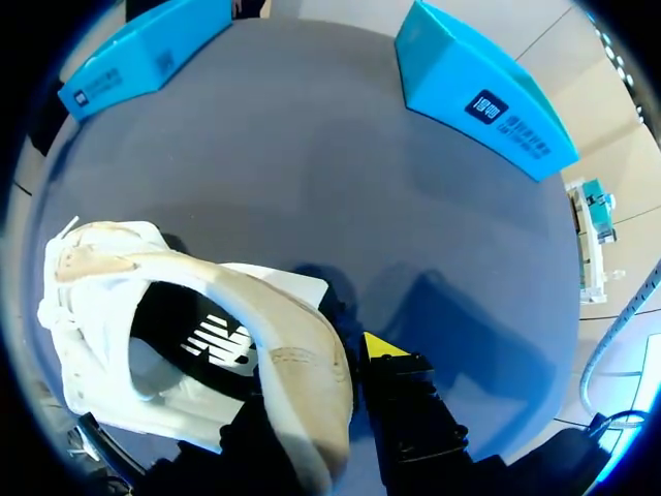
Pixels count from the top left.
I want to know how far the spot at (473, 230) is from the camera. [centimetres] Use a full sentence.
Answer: The distance between the lens and the spot at (473, 230) is 24.3 centimetres.
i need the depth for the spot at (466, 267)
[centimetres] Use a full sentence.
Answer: The distance between the lens and the spot at (466, 267) is 23.0 centimetres.
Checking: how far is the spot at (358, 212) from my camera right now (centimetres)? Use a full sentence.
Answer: From where the picture was taken, the spot at (358, 212) is about 20.9 centimetres away.
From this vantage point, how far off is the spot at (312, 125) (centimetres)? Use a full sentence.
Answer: Relative to the camera, the spot at (312, 125) sits at a depth of 21.6 centimetres.
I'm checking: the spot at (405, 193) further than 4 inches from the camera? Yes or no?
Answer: yes
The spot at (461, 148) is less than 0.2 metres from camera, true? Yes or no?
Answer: no
